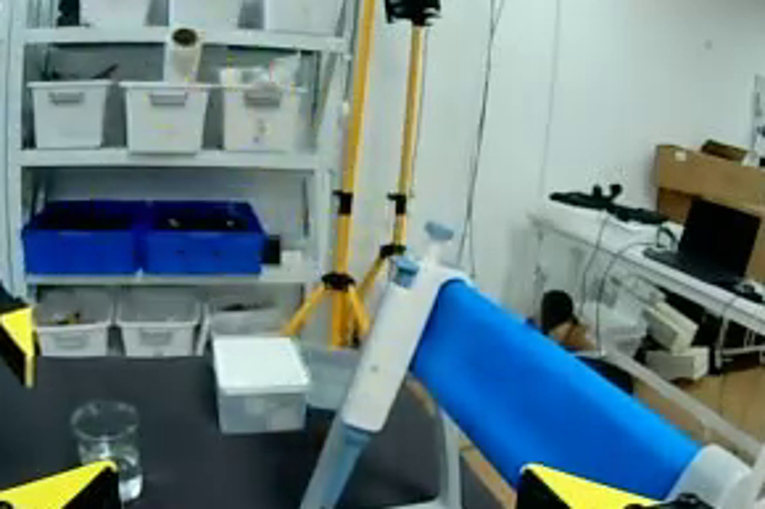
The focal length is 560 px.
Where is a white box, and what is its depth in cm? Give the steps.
Pixel: (262, 370)
Endpoints: (217, 386), (309, 386)
Size in the image = 309 - 217 = 92 px
True size ~ 10.5 cm
Depth = focal length * true size / size in the image = 560 * 10.5 / 92 = 63.9 cm
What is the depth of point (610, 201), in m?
2.15
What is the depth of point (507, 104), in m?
2.58
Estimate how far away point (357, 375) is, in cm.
36.4
